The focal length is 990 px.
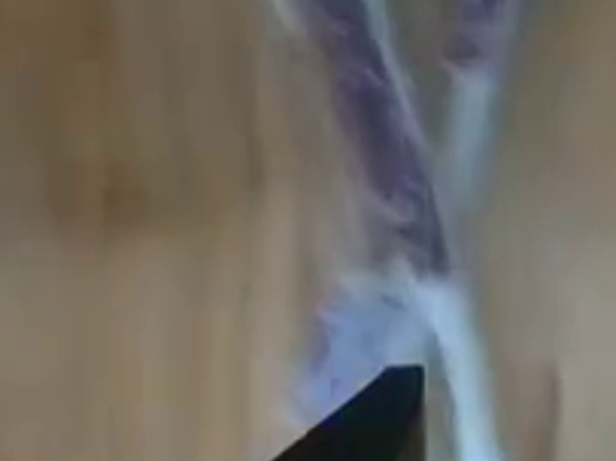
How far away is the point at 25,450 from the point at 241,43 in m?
0.088

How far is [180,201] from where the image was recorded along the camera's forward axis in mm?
171

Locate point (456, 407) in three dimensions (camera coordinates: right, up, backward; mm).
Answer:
(27, -31, -171)

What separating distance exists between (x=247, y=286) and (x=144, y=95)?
3.6 centimetres

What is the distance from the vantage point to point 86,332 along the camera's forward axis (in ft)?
0.598

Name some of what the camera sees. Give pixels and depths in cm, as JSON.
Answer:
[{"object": "purple-accented toothbrush", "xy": [386, 219], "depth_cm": 16.5}]

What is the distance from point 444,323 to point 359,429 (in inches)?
3.23

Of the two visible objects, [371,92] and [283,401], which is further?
[283,401]

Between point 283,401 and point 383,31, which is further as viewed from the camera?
point 283,401

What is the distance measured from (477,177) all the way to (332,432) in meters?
0.082

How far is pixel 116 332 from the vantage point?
0.595 feet

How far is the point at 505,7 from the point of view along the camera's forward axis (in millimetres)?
151

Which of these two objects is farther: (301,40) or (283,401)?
(283,401)

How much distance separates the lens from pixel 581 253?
0.161m

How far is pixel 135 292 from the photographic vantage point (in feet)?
0.584

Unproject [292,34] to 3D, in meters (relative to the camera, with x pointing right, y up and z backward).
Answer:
(-0.002, 0.031, -0.159)

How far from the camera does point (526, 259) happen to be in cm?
16.3

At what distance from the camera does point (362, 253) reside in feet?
0.551
